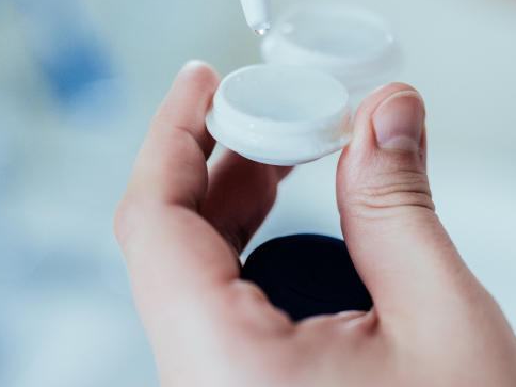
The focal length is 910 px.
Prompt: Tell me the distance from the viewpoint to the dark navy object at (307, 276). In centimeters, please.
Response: 18 centimeters

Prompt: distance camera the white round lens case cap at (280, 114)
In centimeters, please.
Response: 17 centimeters

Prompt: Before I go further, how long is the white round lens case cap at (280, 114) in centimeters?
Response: 3 centimeters

